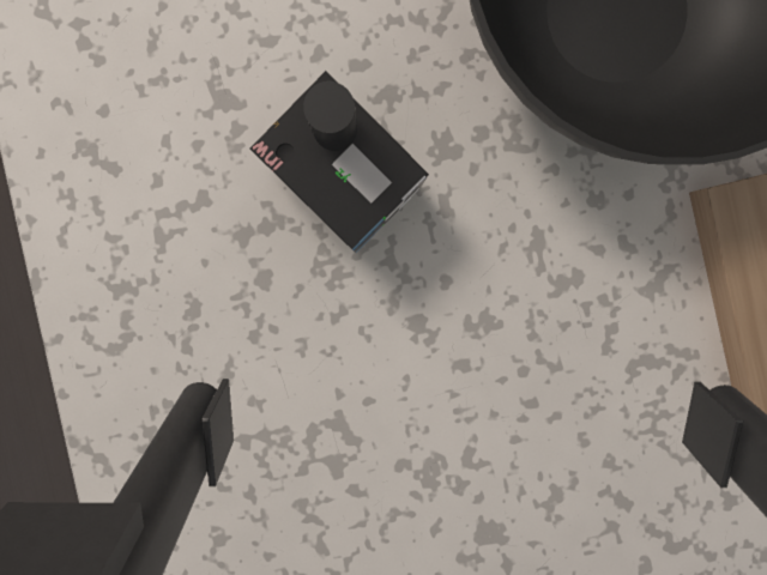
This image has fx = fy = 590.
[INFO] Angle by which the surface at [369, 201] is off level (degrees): 0
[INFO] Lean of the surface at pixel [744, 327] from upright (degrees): 89
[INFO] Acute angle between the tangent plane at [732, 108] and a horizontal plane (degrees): 57
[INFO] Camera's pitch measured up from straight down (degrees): 3
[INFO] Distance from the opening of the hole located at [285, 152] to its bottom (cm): 0.3
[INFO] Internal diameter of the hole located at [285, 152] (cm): 0.8
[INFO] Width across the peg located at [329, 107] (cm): 2.0
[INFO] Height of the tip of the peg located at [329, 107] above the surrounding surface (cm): 3.6
